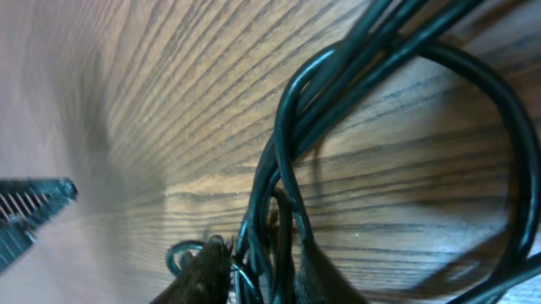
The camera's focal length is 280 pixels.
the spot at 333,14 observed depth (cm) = 9.6
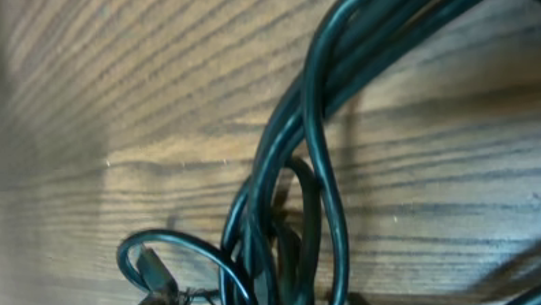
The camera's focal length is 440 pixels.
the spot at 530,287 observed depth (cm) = 12.1
